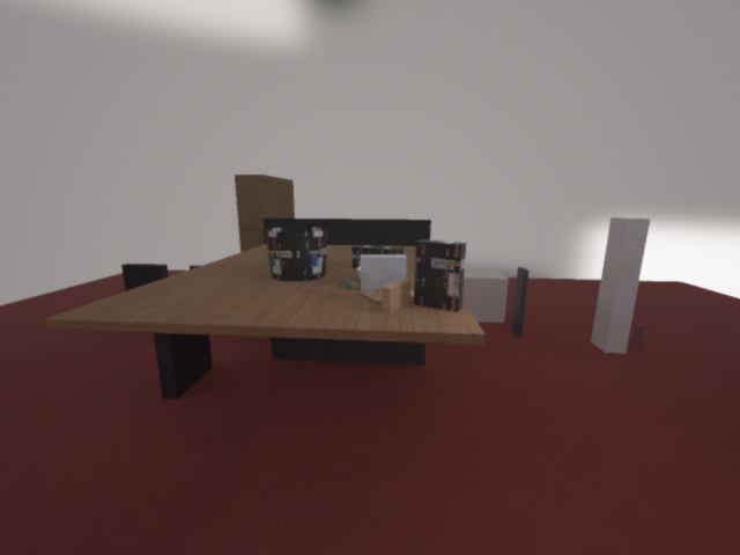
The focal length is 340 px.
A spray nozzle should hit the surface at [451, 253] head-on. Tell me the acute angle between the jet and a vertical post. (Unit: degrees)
90
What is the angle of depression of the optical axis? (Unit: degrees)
13
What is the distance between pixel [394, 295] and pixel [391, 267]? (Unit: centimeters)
24.7
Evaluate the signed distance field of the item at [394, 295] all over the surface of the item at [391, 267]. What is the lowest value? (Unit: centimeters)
14.9
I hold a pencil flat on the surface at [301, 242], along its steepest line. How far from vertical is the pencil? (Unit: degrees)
3
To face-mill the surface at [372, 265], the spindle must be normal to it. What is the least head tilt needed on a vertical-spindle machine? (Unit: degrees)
90
